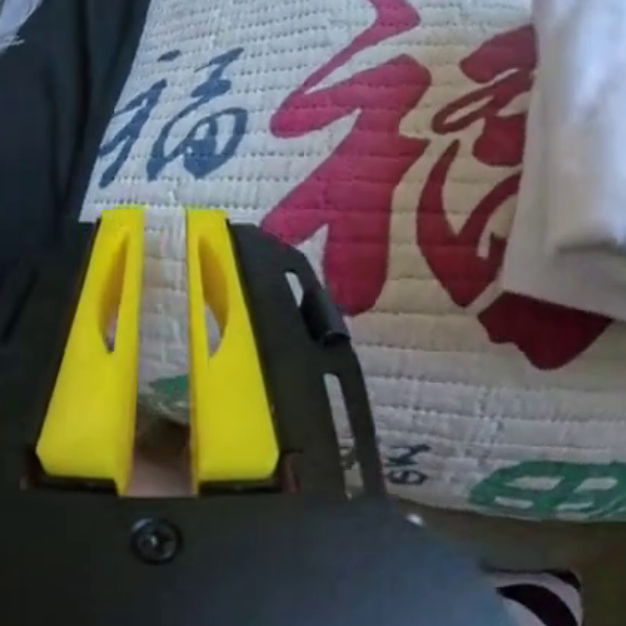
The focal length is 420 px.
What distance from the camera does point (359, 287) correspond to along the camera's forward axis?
175 mm

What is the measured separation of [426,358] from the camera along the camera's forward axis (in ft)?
0.57

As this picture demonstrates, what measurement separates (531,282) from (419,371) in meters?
0.06

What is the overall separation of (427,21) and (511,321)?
155 mm

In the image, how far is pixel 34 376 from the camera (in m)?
0.06

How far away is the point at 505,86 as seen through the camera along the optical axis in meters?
0.18

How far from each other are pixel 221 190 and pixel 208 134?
35 mm

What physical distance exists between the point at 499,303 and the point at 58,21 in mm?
381

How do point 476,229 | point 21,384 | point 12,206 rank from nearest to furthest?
1. point 21,384
2. point 476,229
3. point 12,206

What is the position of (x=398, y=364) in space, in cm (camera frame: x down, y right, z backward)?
(2.1, 3.5, -17.6)

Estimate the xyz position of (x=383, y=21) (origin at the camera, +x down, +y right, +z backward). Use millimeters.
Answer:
(-150, 49, -194)

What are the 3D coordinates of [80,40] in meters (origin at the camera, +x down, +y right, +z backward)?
(-0.206, -0.166, -0.235)

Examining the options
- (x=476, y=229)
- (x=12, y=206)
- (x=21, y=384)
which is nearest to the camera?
(x=21, y=384)

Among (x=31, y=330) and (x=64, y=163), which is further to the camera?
(x=64, y=163)

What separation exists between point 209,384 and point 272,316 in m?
0.02

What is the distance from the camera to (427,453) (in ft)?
0.64

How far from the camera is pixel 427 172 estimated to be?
0.18 metres

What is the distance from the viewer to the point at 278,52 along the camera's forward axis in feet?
0.65

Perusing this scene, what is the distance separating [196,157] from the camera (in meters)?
0.19

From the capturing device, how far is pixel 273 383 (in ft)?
0.25

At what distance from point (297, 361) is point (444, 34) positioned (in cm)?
19.8

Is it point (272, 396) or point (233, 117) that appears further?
point (233, 117)
